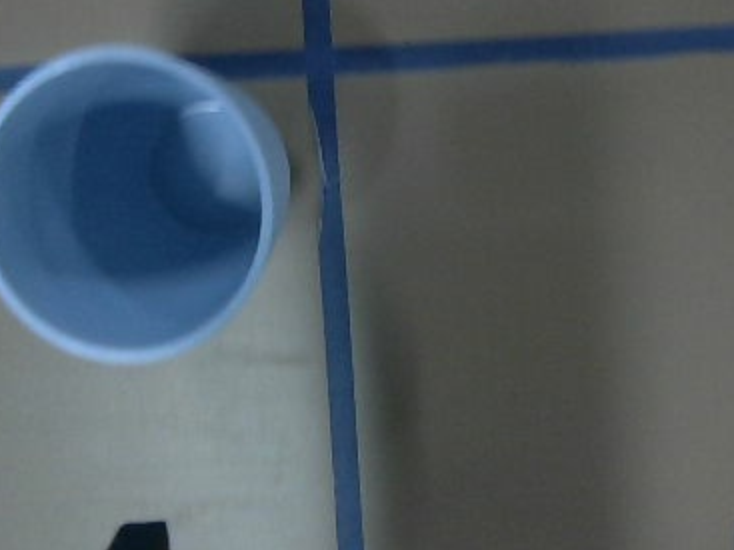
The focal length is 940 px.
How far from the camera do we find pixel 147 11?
0.357m

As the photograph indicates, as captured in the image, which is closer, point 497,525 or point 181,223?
point 181,223

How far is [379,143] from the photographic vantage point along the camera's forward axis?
0.366m

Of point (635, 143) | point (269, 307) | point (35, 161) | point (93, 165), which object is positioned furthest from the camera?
point (269, 307)

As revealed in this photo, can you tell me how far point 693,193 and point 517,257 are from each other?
0.073 m

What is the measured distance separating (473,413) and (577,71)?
0.473 feet

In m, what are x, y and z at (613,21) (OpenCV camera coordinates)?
(0.094, -0.097, 0.348)

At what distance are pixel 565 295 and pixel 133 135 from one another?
17.9 cm

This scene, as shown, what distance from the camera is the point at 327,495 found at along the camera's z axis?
1.311ft

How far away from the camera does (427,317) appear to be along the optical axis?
381 mm

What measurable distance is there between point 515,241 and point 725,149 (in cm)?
8.8

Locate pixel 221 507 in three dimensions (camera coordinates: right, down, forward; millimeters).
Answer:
(-61, 97, 403)

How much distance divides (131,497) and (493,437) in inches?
6.07

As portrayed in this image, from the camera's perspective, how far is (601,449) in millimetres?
389

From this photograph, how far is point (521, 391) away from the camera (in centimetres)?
38.6

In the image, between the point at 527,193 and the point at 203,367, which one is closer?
the point at 527,193

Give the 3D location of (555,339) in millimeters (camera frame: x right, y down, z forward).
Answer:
(76, 26, 380)

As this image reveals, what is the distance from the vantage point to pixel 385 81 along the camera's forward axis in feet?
1.179

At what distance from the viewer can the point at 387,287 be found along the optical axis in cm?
38.0

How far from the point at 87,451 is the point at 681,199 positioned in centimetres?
26.5

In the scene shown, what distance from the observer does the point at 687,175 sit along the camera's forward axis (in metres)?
0.361

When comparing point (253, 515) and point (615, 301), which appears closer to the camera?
point (615, 301)

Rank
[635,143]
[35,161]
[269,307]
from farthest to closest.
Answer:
1. [269,307]
2. [635,143]
3. [35,161]
